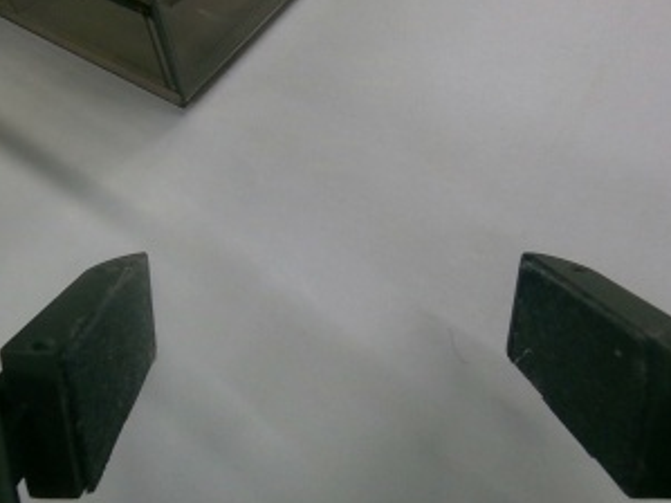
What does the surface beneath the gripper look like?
A plain whitish-grey surface
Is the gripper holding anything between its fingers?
No, the space between the fingers is empty.
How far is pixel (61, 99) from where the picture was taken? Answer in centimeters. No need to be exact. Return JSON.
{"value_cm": 16}
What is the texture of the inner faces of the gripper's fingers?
They look dark and rough, with a slightly speckled texture.
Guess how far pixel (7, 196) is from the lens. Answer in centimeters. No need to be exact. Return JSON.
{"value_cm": 14}
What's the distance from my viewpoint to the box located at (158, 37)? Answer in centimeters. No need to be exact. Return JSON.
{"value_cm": 13}
